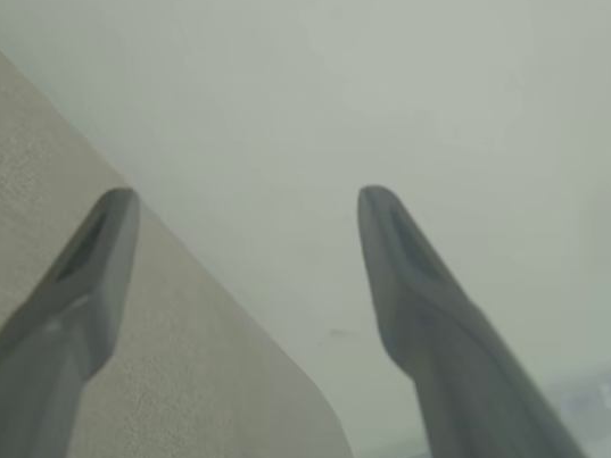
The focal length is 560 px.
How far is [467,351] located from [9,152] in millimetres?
335

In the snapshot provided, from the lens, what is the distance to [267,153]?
0.695 meters

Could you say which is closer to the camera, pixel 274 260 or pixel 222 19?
pixel 222 19

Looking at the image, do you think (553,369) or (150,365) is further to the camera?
(553,369)

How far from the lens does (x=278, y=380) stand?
0.606m

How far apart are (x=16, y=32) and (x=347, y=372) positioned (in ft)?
2.578

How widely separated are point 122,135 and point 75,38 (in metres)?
0.128

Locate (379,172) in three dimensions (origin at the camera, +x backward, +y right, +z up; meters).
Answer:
(-0.754, 0.098, 0.077)

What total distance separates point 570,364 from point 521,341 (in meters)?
0.165

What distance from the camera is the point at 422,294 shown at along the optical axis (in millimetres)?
80

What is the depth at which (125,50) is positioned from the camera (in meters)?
0.565

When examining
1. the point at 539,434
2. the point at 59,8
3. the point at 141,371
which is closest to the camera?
the point at 539,434

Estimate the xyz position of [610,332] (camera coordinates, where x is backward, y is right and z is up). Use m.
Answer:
(-1.137, 0.588, -0.198)

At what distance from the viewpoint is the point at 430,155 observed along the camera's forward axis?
75.8 centimetres

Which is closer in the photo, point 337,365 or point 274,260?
point 274,260

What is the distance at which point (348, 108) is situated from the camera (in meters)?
0.679

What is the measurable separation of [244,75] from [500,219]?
471mm

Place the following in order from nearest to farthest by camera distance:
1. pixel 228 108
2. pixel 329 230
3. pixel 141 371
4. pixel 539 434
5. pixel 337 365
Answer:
pixel 539 434
pixel 141 371
pixel 228 108
pixel 329 230
pixel 337 365

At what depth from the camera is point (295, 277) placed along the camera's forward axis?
2.815 ft

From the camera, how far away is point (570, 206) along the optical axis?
0.881 metres

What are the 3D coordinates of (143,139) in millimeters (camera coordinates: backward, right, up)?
(-642, -192, 106)

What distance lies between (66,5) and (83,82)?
0.087 metres

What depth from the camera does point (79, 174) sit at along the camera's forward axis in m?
0.406
